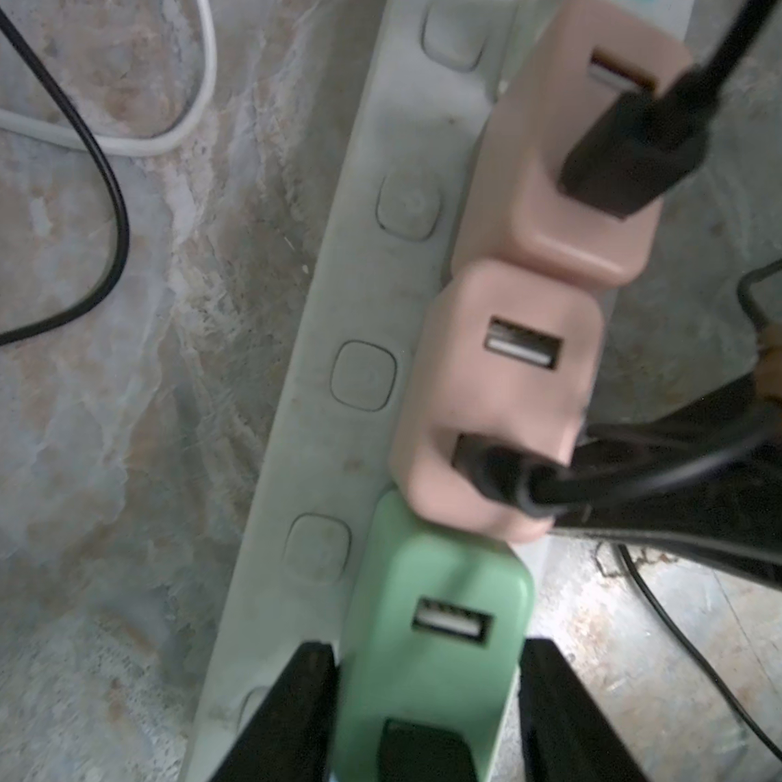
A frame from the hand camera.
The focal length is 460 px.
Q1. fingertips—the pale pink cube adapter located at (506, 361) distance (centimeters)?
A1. 6.2cm

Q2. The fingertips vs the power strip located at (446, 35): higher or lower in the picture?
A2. lower

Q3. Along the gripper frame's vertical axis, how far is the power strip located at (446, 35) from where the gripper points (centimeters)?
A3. 11.1cm up

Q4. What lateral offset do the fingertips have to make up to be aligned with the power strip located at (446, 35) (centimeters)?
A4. 0.4cm to the right

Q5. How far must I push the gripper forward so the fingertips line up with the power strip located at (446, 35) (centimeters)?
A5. 7.2cm

